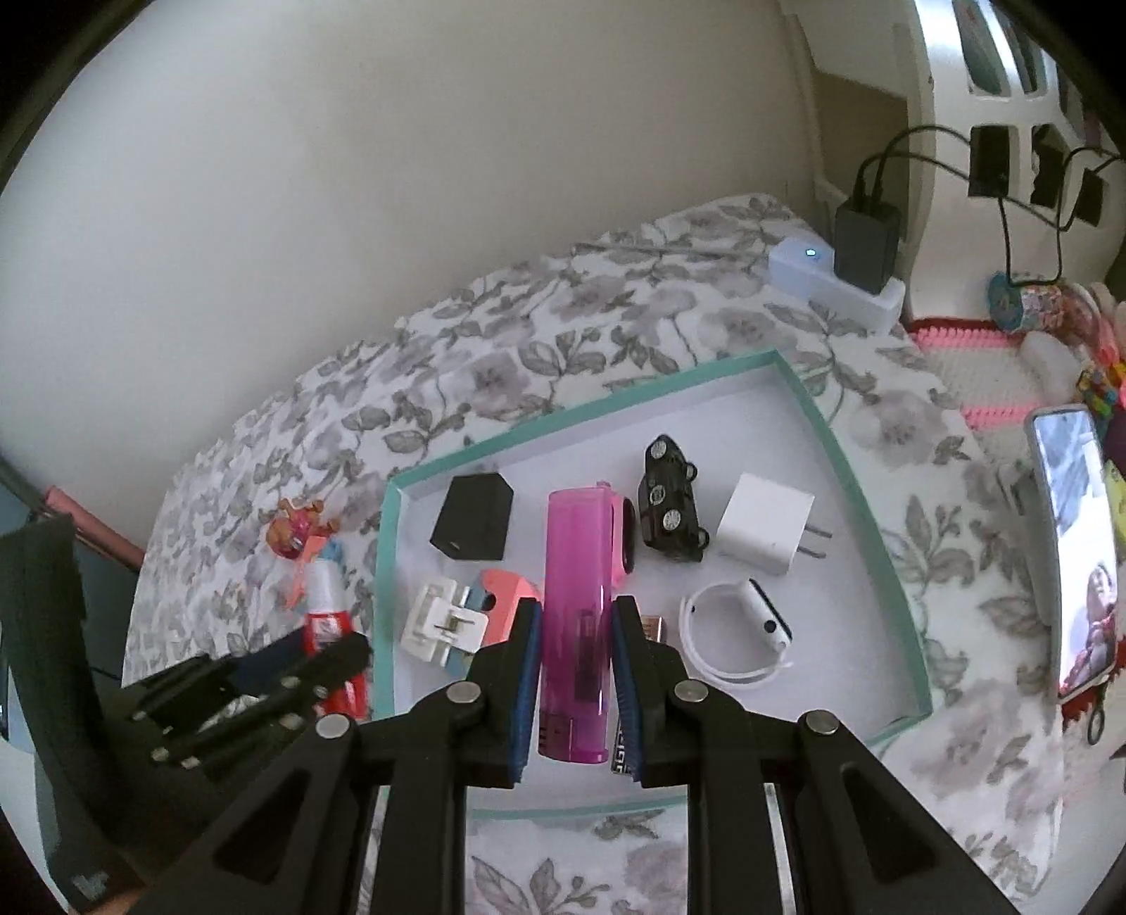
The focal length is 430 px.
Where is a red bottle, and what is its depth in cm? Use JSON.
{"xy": [326, 617], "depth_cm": 16.5}
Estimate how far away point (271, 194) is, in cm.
34.7
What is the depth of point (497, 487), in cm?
27.2
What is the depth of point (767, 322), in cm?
29.1
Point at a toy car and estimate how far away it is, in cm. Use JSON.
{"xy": [666, 506], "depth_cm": 21.6}
